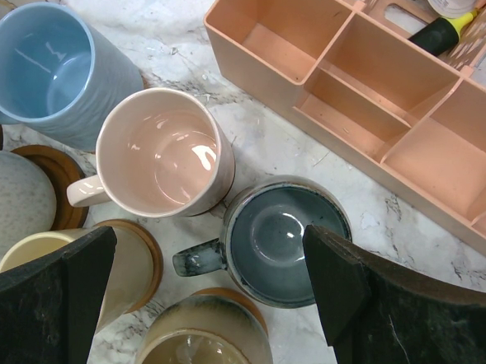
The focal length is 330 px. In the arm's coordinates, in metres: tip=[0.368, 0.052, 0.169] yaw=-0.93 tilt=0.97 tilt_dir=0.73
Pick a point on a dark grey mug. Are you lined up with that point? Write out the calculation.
Dark grey mug: pixel (257, 247)
Where the gripper would land if it went straight down: (223, 228)
Gap right in the picture ≈ 0.021 m
Gap up in the picture ≈ -0.019 m
Picture right, in the arm's axes = (cos(yaw), sin(yaw)) = (cos(-0.93), sin(-0.93)) = (0.598, -0.802)
Picture up, in the arm's axes = (-sin(yaw), cos(yaw)) = (0.802, 0.598)
Move = gap right · picture right + gap up · picture up = 0.021 · (0.598, -0.802) + (-0.019) · (0.802, 0.598) = (-0.003, -0.028) m
Goal = tip + move = (0.368, 0.052) + (-0.003, -0.028) = (0.365, 0.024) m
Distance to move = √((-0.003)² + (-0.028)²) = 0.028 m
Lined up (within 0.02 m)? 0.028 ≥ 0.02, so no
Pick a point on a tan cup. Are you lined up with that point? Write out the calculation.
Tan cup: pixel (134, 278)
Where the gripper would land if it went straight down: (223, 228)
Gap right in the picture ≈ -0.075 m
Gap up in the picture ≈ -0.041 m
Picture right, in the arm's axes = (cos(yaw), sin(yaw)) = (cos(-0.93), sin(-0.93)) = (0.598, -0.802)
Picture up, in the arm's axes = (-sin(yaw), cos(yaw)) = (0.802, 0.598)
Move = gap right · picture right + gap up · picture up = -0.075 · (0.598, -0.802) + (-0.041) · (0.802, 0.598) = (-0.078, 0.036) m
Goal = tip + move = (0.368, 0.052) + (-0.078, 0.036) = (0.290, 0.088) m
Distance to move = √((-0.078)² + 0.036²) = 0.086 m
Lined up (within 0.02 m)? 0.086 ≥ 0.02, so no
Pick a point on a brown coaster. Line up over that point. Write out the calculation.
Brown coaster: pixel (61, 169)
Where the gripper would land if it went straight down: (223, 228)
Gap right in the picture ≈ -0.168 m
Gap up in the picture ≈ 0.056 m
Picture right, in the arm's axes = (cos(yaw), sin(yaw)) = (cos(-0.93), sin(-0.93)) = (0.598, -0.802)
Picture up, in the arm's axes = (-sin(yaw), cos(yaw)) = (0.802, 0.598)
Move = gap right · picture right + gap up · picture up = -0.168 · (0.598, -0.802) + 0.056 · (0.802, 0.598) = (-0.056, 0.168) m
Goal = tip + move = (0.368, 0.052) + (-0.056, 0.168) = (0.312, 0.220) m
Distance to move = √((-0.056)² + 0.168²) = 0.177 m
Lined up already (within 0.02 m)? 0.177 ≥ 0.02, so no
